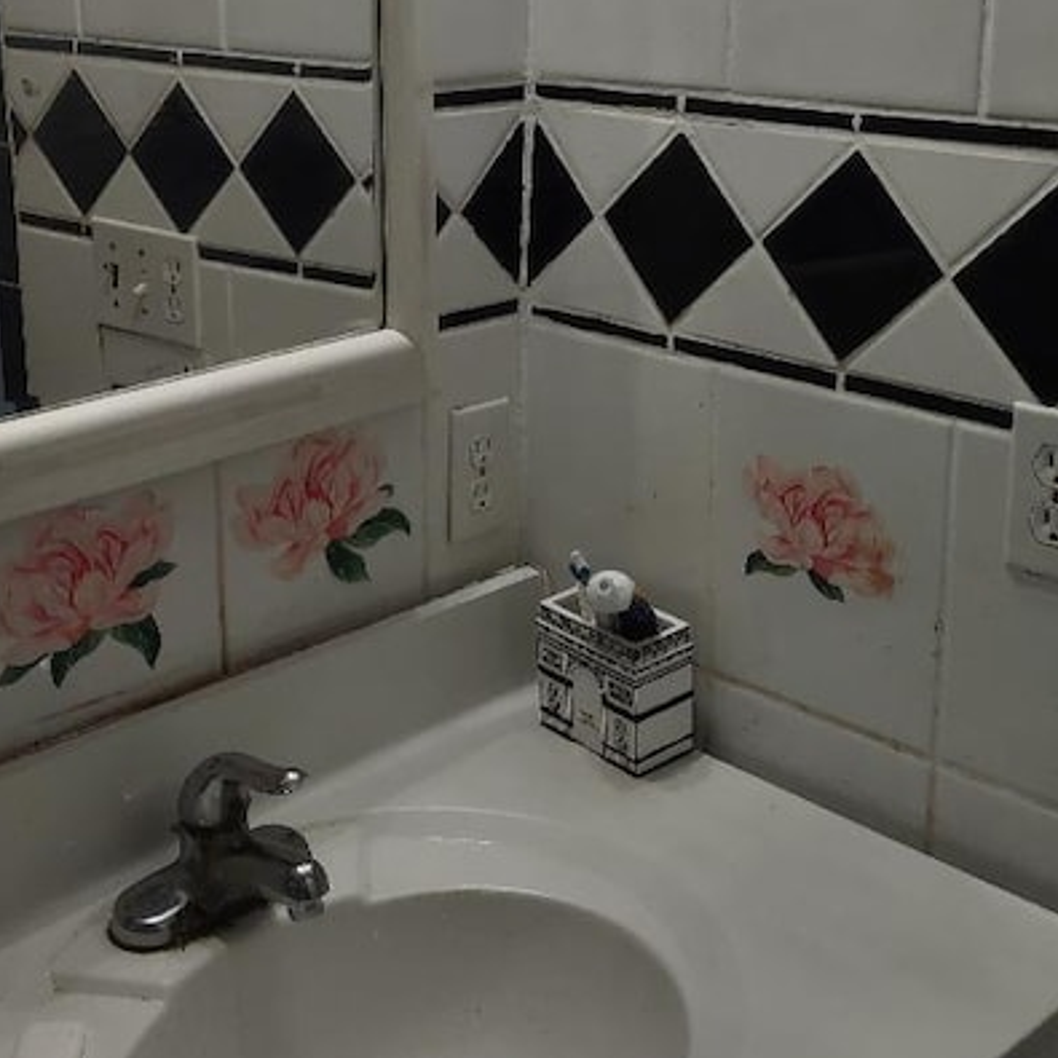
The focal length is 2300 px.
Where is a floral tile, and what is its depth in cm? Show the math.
Location: (828, 553)
Opposite edges: (794, 387), (869, 729)
Span in pixels = √((869 - 794)² + (729 - 387)²) = 350 px
Real span ≈ 22.5 cm
Depth = focal length · real span / span in pixels = 2300 · 22.5 / 350 = 147.9 cm
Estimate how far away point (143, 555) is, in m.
1.413
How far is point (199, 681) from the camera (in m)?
1.466
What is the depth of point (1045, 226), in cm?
132.1
